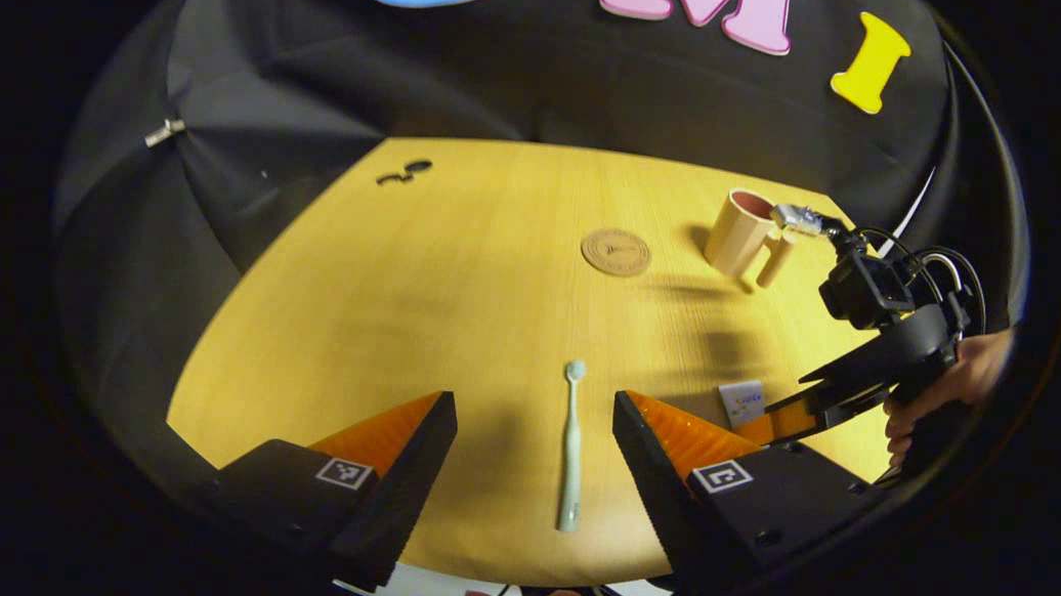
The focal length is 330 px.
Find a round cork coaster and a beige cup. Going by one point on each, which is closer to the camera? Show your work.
Round cork coaster: at (614, 251), depth ≈ 40.8 cm
Beige cup: at (747, 232), depth ≈ 33.7 cm
Comparison: 33.7 < 40.8
Closer: beige cup
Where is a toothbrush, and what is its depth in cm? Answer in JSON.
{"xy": [574, 374], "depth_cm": 26.8}
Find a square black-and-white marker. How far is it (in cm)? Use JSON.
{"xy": [346, 473], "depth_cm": 6.0}
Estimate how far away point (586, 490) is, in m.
0.190
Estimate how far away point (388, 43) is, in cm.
42.2
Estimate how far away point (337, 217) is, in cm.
41.8
